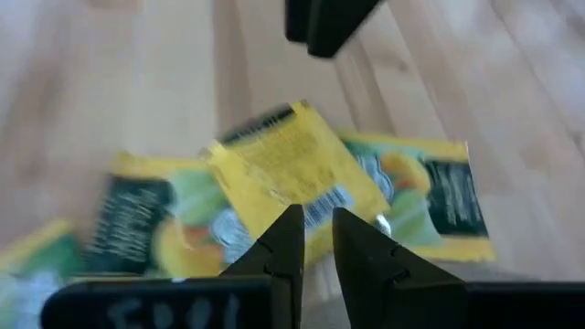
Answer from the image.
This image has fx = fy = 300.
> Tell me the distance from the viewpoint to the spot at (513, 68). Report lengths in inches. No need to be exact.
around 8in
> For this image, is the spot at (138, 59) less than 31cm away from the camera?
yep
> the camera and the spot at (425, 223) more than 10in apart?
nope
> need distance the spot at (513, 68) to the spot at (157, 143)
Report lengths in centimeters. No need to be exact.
around 25cm
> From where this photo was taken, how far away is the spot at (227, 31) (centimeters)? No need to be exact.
around 19cm
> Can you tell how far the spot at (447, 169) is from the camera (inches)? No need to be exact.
around 6in
